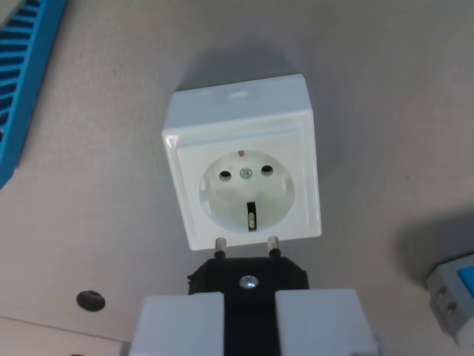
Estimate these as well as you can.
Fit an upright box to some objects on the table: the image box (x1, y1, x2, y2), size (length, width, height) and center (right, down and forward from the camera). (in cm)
1. white power socket: [162, 75, 321, 250], [5.9, 5.8, 5.0], [0.4, -0.9, 20.8] cm

